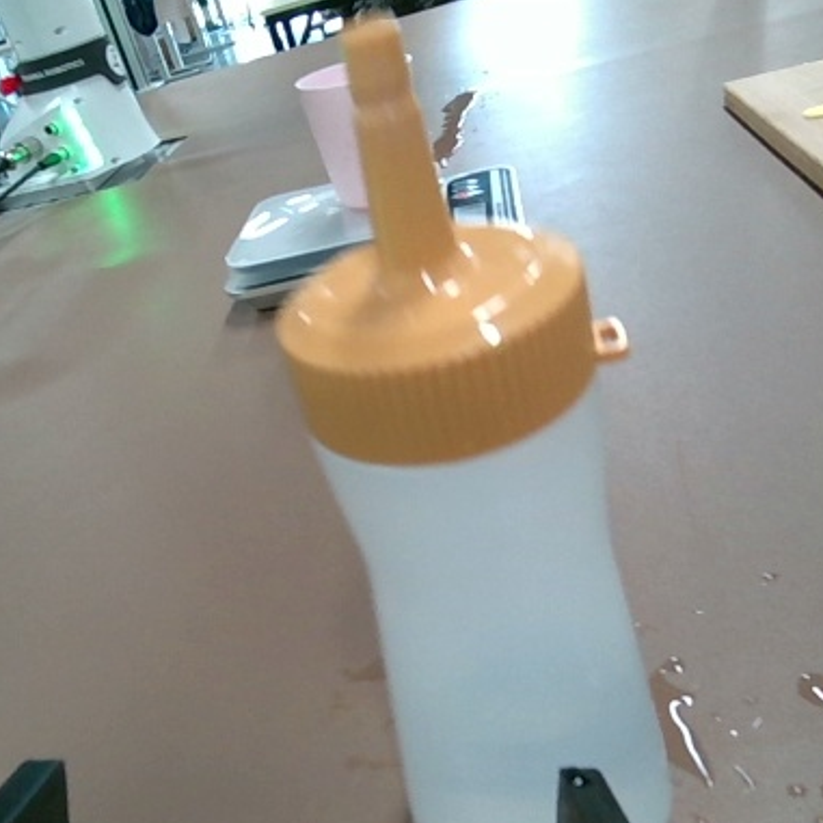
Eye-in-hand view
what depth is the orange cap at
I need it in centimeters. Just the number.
12

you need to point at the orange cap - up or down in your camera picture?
up

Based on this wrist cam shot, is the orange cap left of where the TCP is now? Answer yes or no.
no

